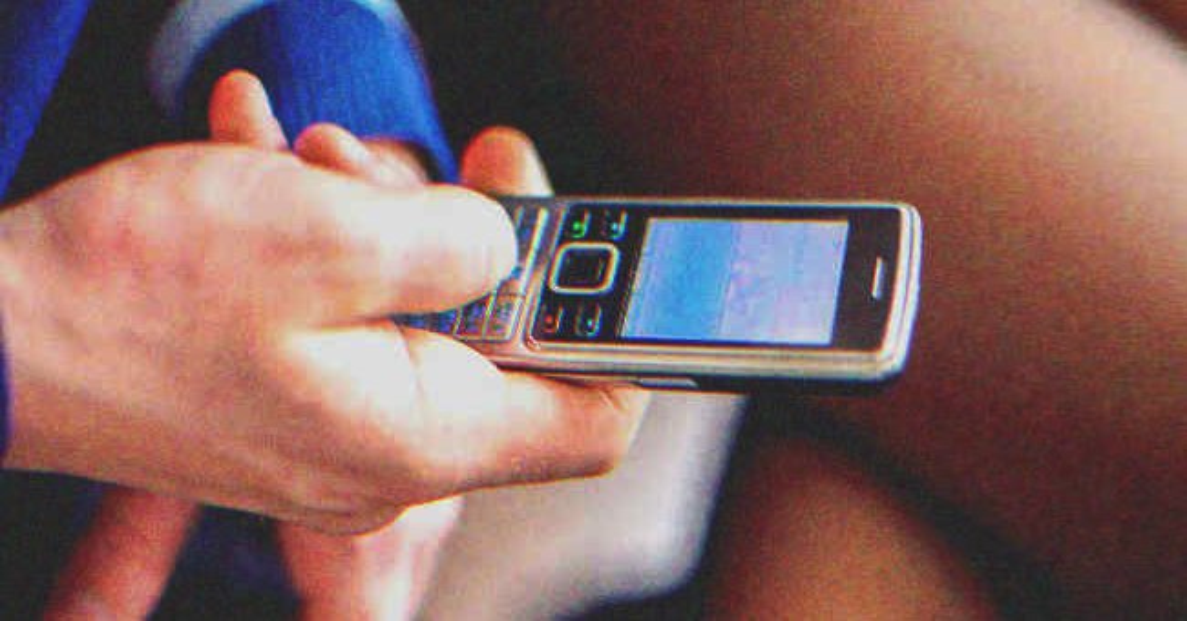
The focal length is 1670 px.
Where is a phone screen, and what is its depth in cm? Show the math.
Location: (736, 282)
Opposite edges: (630, 287), (840, 274)
Size in the image = √((840 - 630)² + (287 - 274)²) = 210 px
Actual size ≈ 3.8 cm
Depth = focal length · actual size / size in the image = 1670 · 3.8 / 210 = 30.2 cm
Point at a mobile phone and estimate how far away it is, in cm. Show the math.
Location: (702, 293)
Opposite edges: (399, 318), (917, 289)
Size in the image = √((917 - 399)² + (318 - 289)²) = 519 px
Actual size ≈ 9.3 cm
Depth = focal length · actual size / size in the image = 1670 · 9.3 / 519 = 29.9 cm
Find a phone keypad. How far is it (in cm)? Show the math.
Location: (501, 298)
Opposite edges: (455, 336), (546, 210)
Size in the image = √((546 - 455)² + (336 - 210)²) = 155 px
Actual size ≈ 2.8 cm
Depth = focal length · actual size / size in the image = 1670 · 2.8 / 155 = 30.2 cm
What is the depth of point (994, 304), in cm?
30.4
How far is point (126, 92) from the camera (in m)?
0.364
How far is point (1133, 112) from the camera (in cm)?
30.1
